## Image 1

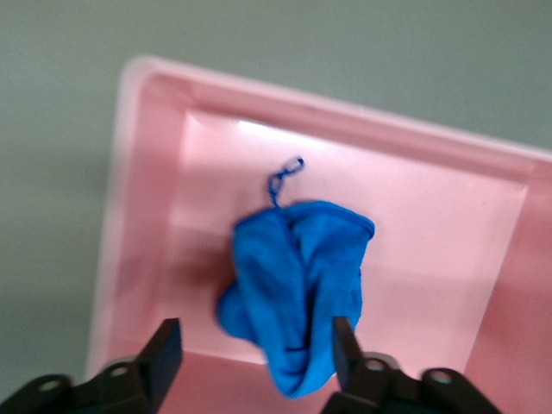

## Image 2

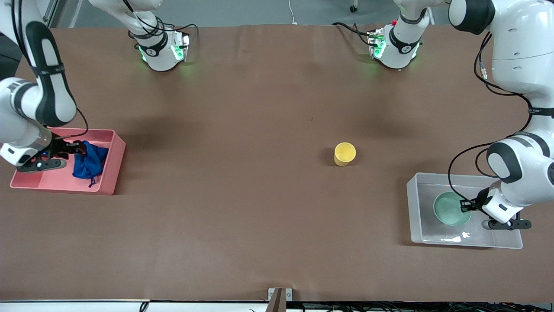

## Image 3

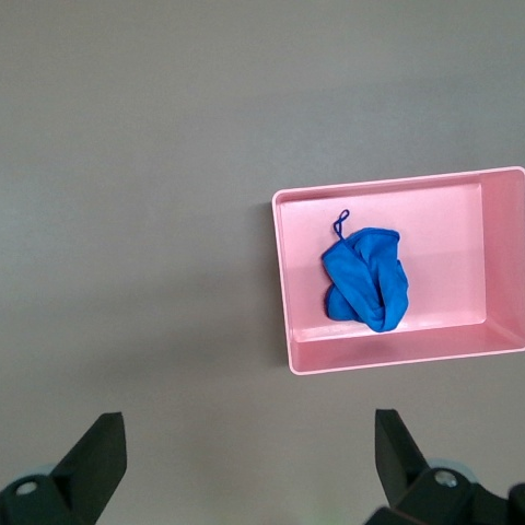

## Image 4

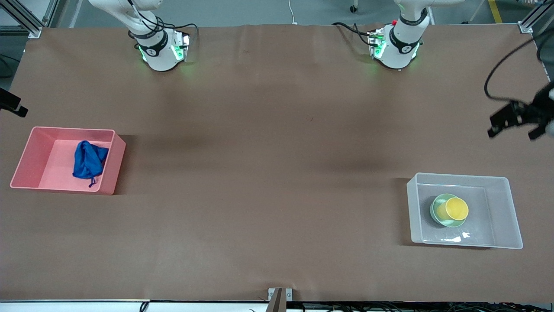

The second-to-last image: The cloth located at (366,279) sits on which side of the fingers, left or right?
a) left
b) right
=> b
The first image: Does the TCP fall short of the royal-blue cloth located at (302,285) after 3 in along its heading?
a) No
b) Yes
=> b
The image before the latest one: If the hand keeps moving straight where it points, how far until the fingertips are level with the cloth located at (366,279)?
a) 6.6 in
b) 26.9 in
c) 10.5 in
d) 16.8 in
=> d
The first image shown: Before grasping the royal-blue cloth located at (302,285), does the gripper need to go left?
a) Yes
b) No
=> b
